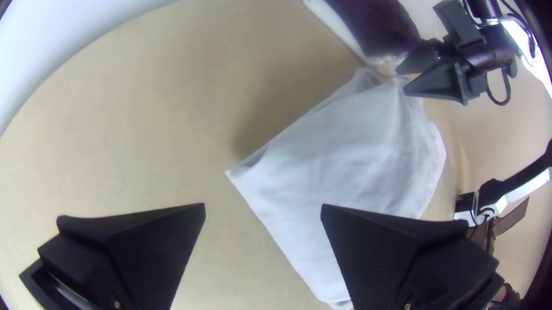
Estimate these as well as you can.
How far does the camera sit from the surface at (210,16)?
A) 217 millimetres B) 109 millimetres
A) 217 millimetres
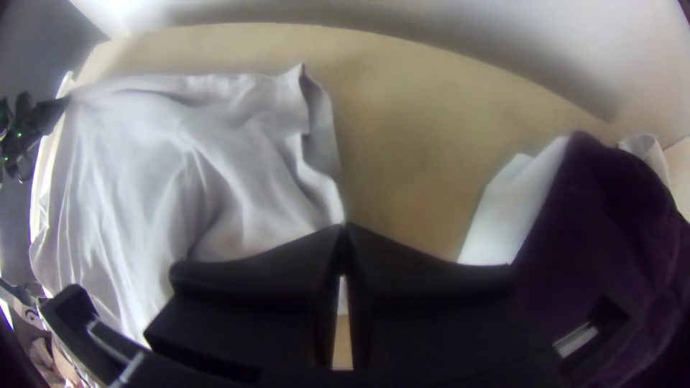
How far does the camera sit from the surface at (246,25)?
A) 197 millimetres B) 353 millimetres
A) 197 millimetres
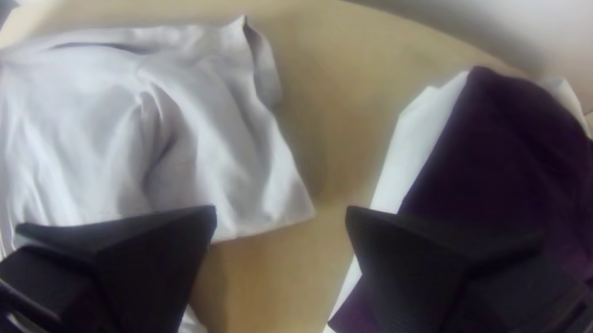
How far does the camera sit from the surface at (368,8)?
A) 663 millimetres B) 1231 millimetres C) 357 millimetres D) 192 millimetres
D) 192 millimetres
